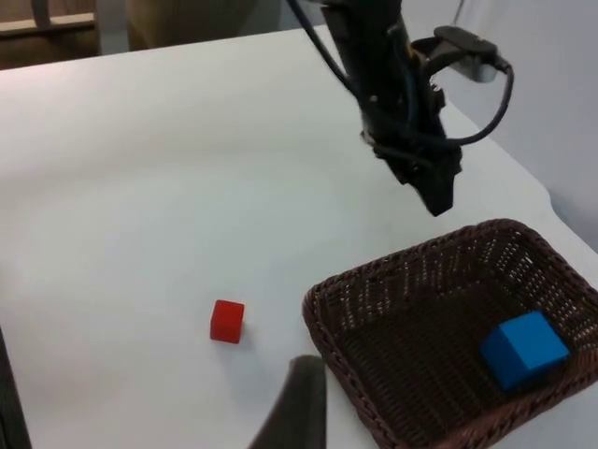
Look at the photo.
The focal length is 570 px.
width (the small blue block at 524,346) ... 0.07 m
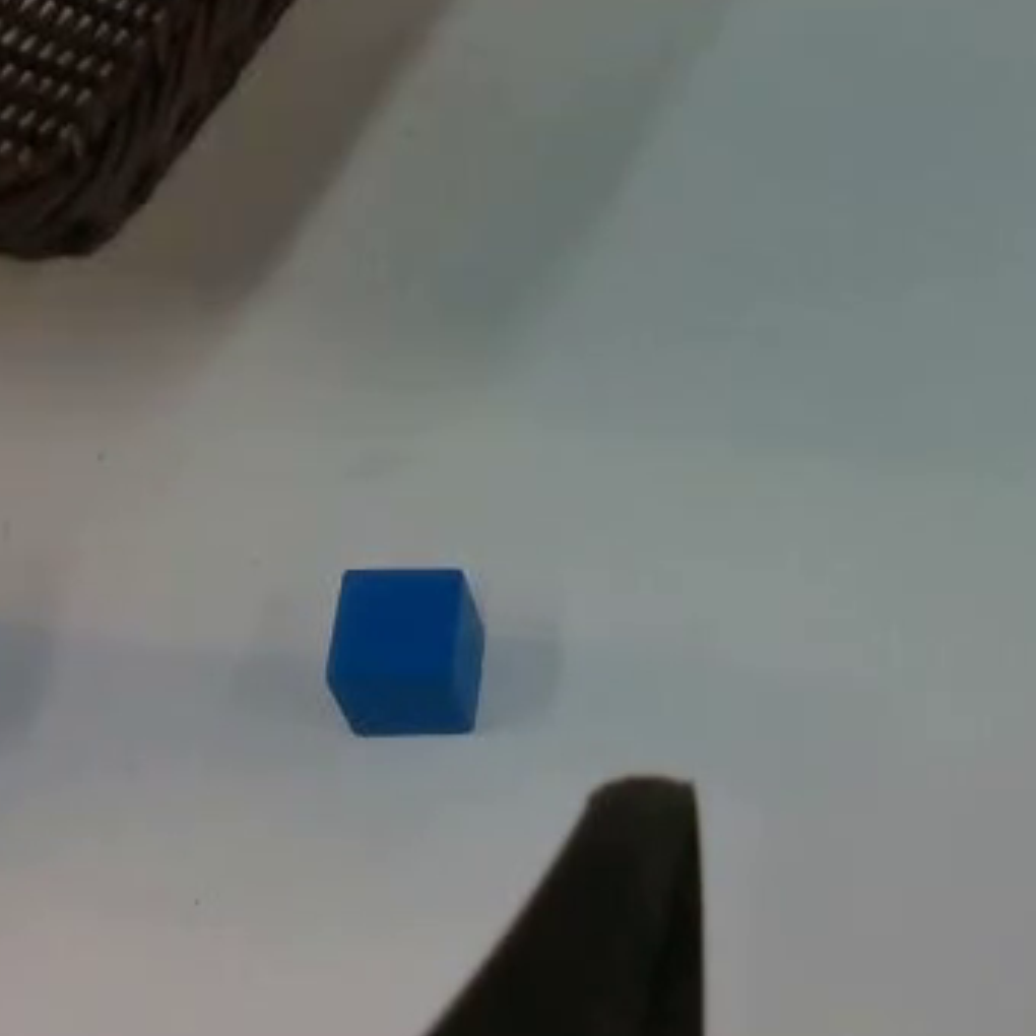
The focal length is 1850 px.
width (the small blue cube at 403,662) ... 0.04 m
